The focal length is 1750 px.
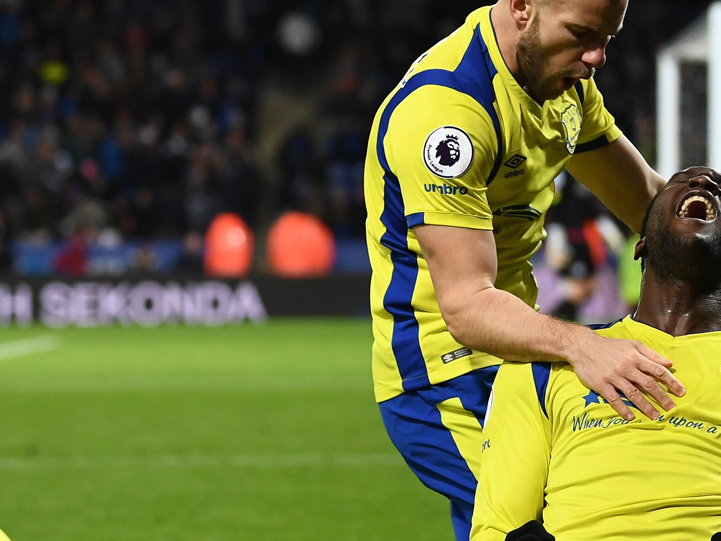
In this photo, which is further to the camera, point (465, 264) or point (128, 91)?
point (128, 91)

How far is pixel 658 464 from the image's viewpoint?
123 inches

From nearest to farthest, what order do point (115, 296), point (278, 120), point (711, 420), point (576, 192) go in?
point (711, 420) < point (576, 192) < point (115, 296) < point (278, 120)

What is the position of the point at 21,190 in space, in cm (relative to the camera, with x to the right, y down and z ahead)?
(-540, -126, 2840)

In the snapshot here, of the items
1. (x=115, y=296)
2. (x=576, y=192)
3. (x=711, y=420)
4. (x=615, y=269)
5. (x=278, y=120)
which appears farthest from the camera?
(x=278, y=120)

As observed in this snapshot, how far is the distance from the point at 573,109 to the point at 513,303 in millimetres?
653

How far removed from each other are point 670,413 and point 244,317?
23.3 meters

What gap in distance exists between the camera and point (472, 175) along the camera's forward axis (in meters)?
3.56

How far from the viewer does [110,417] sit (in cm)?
1264

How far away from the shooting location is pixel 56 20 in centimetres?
3195

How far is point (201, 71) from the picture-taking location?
3099cm

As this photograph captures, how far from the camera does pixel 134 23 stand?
3196 centimetres

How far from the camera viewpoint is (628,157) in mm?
4092

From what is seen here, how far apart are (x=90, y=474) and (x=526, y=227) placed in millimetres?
6144

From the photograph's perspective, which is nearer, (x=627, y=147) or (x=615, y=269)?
(x=627, y=147)

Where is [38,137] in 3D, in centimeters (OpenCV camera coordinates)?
(-532, -219, 2953)

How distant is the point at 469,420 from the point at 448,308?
300mm

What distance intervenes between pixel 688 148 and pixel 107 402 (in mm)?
6336

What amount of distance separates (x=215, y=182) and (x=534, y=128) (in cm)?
2475

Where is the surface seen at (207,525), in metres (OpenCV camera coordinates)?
(-0.68, 1.14, 7.81)

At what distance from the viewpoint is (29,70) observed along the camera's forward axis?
3135 cm

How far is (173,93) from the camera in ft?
98.0

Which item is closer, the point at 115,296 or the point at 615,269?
the point at 615,269
